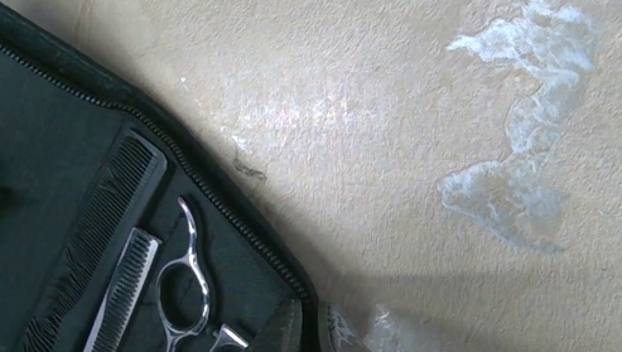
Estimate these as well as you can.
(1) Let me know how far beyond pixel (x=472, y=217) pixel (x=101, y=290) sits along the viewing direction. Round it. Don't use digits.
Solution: Five centimetres.
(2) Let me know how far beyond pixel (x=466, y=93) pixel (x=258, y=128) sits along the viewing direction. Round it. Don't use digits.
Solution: Three centimetres.
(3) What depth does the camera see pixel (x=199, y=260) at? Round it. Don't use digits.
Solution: Seventeen centimetres.
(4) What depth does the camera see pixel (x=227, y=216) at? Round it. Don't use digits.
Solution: Seventeen centimetres.
